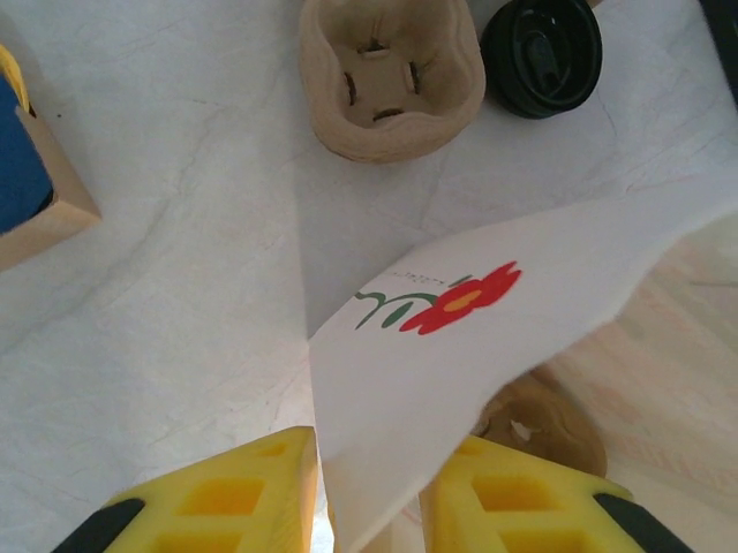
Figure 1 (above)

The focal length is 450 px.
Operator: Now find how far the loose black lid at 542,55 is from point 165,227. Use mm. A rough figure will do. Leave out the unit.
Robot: 307
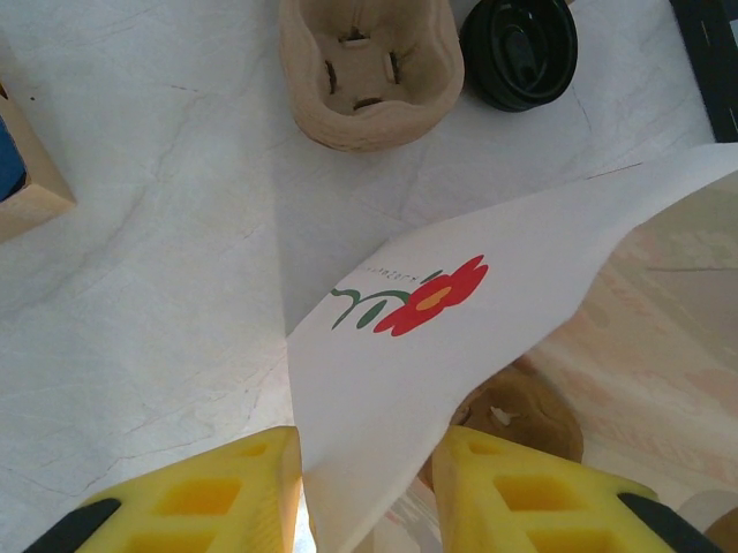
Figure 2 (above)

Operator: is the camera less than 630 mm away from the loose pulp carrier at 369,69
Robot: Yes
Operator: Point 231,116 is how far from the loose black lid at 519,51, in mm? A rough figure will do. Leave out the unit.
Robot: 225
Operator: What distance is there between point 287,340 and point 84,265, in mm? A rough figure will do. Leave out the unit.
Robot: 145
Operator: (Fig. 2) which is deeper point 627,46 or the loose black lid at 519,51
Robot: point 627,46
